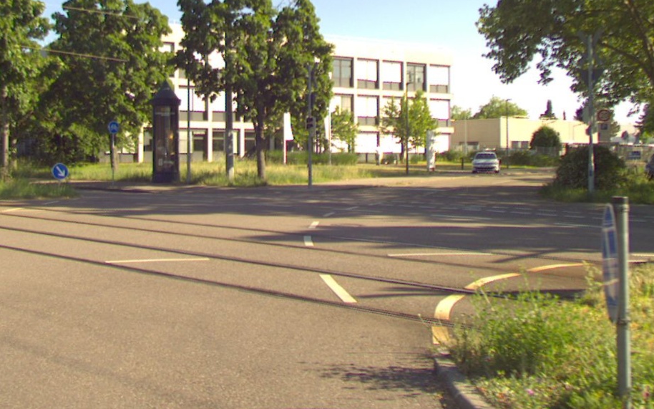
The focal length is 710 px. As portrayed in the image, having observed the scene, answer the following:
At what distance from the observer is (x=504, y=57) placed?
1246 inches

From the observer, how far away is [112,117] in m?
39.8

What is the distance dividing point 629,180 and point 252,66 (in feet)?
54.5

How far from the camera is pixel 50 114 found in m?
48.4

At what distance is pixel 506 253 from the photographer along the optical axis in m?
11.0

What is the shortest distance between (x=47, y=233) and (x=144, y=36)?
3024 centimetres

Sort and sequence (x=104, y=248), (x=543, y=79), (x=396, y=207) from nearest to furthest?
1. (x=104, y=248)
2. (x=396, y=207)
3. (x=543, y=79)

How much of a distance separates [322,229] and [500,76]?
20.5m

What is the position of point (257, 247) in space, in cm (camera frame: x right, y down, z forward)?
(-112, 66, 1152)

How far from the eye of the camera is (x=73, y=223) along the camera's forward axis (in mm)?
15147

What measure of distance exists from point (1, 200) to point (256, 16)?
1529cm

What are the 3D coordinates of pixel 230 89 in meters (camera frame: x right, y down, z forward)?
(-4.93, -5.68, 35.66)

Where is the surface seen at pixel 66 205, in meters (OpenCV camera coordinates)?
(-7.96, 0.06, 21.14)

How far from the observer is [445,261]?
10.1 m

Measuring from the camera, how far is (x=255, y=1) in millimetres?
31643

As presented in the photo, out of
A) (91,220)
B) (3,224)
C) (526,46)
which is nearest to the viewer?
(3,224)

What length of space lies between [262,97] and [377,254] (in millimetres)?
25156

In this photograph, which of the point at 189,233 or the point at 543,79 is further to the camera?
the point at 543,79

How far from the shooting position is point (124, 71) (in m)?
46.0

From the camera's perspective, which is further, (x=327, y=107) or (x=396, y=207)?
(x=327, y=107)

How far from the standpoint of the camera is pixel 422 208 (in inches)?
926

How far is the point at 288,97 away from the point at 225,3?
5134mm

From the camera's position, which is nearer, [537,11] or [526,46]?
[537,11]
